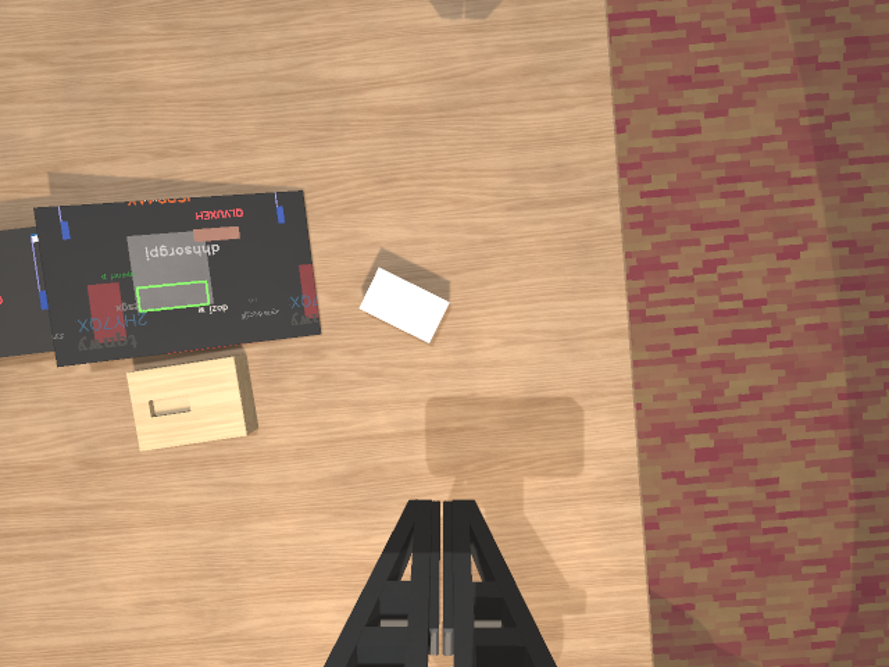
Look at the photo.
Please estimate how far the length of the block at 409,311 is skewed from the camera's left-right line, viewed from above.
26 deg
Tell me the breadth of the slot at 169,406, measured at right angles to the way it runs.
11 millimeters
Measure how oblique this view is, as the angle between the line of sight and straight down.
3 deg
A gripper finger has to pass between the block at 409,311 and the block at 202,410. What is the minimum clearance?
88 millimeters
